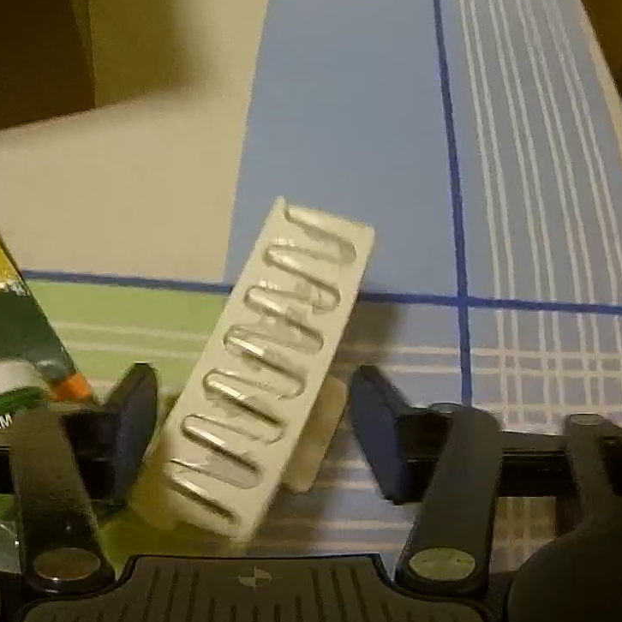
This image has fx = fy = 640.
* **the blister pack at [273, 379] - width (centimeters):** 2.8
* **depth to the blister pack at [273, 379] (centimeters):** 13.8
